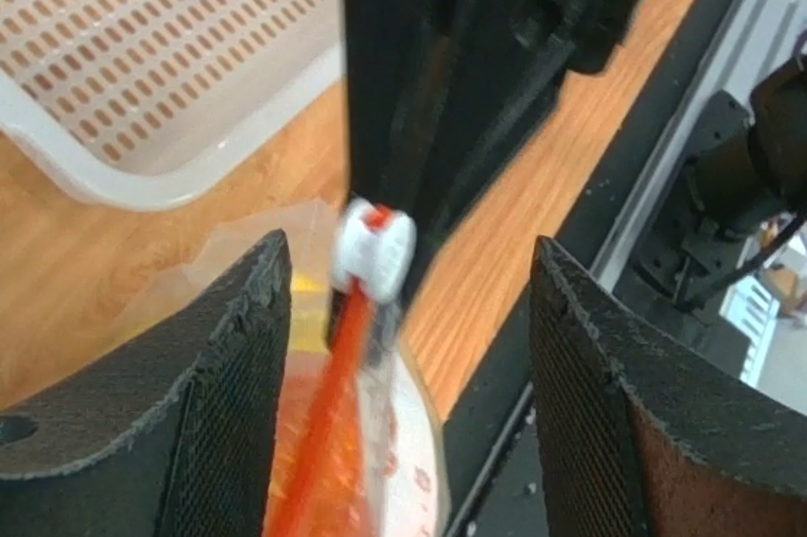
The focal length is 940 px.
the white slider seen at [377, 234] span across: 0.6 inches
